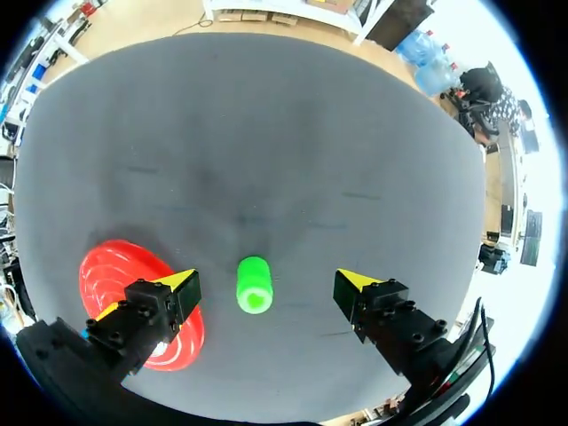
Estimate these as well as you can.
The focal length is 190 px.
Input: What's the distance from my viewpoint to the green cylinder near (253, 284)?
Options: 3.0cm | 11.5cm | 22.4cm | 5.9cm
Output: 11.5cm
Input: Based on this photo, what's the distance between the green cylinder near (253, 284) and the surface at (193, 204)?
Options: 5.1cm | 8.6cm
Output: 8.6cm
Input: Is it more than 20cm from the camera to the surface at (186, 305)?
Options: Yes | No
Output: No
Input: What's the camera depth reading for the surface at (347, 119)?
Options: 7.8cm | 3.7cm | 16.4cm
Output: 16.4cm
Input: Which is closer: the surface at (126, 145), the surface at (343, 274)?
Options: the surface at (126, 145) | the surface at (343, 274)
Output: the surface at (343, 274)
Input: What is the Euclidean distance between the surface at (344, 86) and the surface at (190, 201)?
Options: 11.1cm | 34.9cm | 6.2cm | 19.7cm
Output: 19.7cm
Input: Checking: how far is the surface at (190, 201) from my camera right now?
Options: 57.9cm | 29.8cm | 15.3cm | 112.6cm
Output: 15.3cm
